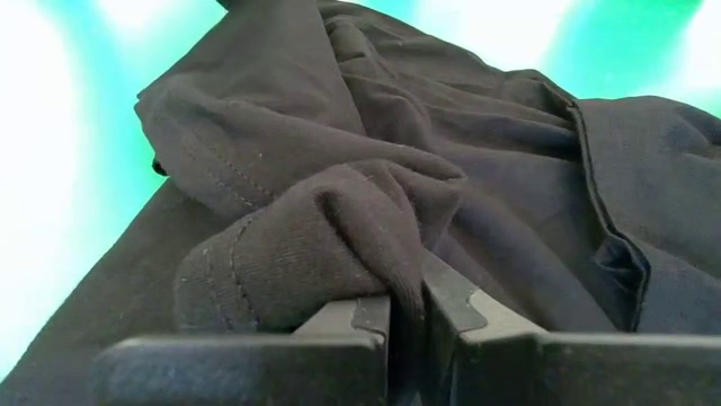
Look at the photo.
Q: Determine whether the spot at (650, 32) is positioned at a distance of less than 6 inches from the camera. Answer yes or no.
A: no
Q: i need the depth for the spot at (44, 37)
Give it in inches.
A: 9.7 inches
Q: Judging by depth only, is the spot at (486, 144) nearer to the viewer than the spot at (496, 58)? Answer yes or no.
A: yes
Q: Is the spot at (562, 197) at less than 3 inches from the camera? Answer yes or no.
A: no
